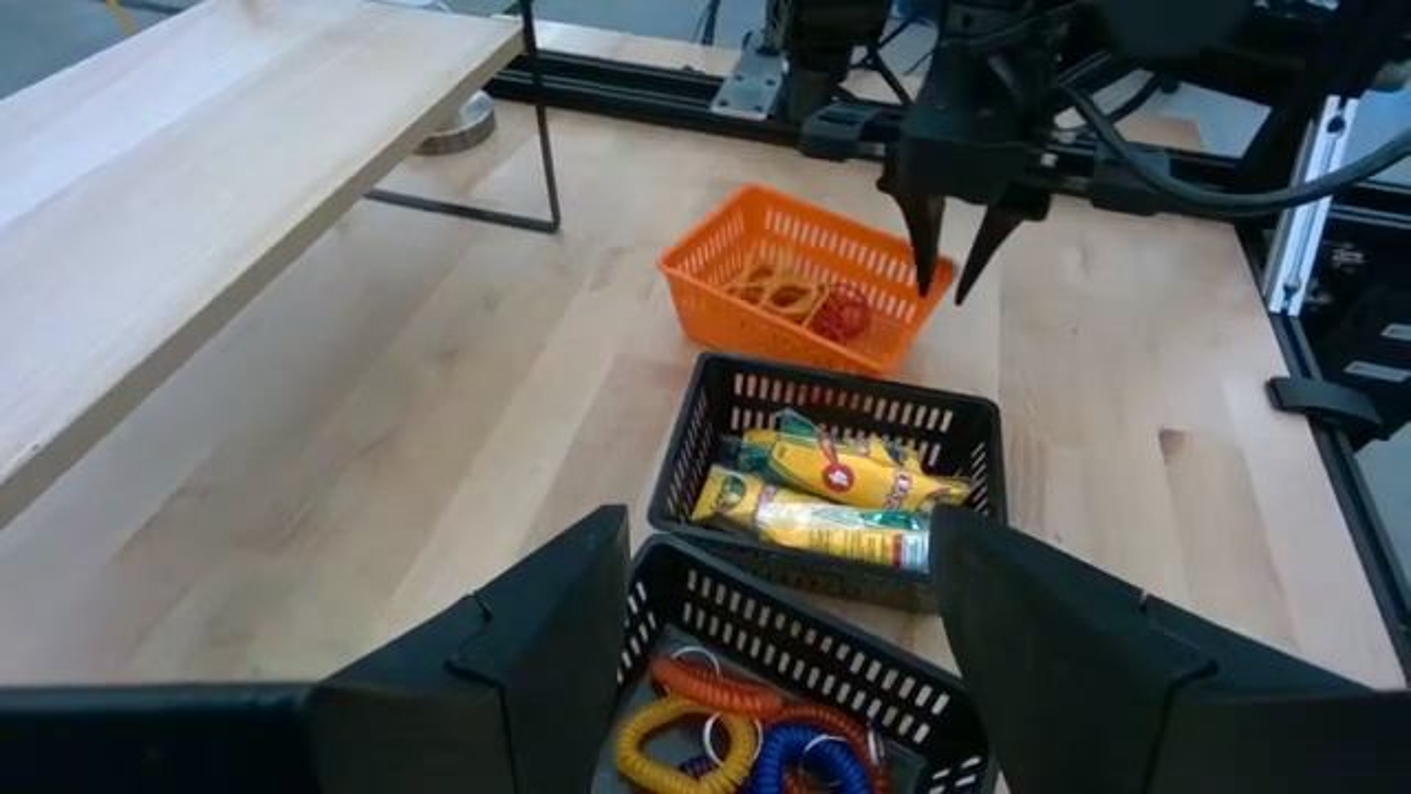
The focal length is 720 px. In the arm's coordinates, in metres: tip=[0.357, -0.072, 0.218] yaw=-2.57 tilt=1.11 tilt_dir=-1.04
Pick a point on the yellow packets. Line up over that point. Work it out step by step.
Yellow packets: pixel (834, 490)
Spot straight below the gripper: below the image
Error right in the image: about 0.062 m
Error up in the image: about 0.143 m
Image right, in the arm's axes = (cos(yaw), sin(yaw)) = (cos(-2.57), sin(-2.57)) = (-0.841, -0.541)
Image up, in the arm's axes = (-sin(yaw), cos(yaw)) = (0.541, -0.841)
Move = error right * image right + error up * image up = 0.062 * (-0.841, -0.541) + 0.143 * (0.541, -0.841) = (0.025, -0.154) m
New position = tip + move = (0.357, -0.072) + (0.025, -0.154) = (0.382, -0.226) m
Distance to move = sqrt(0.025^2 + (-0.154)^2) = 0.156 m
Lined up before moving (within 0.02 m)? 0.156 >= 0.02, so no
